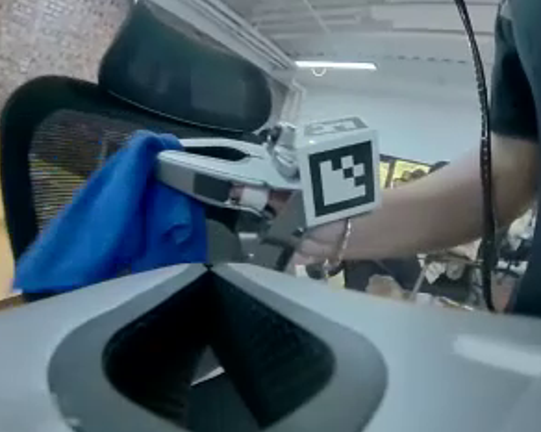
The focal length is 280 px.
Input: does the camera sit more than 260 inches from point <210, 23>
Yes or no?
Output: no
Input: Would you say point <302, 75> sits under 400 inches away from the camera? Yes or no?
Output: yes
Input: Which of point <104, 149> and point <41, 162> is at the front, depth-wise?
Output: point <41, 162>
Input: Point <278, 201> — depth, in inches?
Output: 9.2 inches
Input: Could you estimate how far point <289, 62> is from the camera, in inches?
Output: 154.0 inches
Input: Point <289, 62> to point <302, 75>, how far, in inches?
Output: 24.9 inches
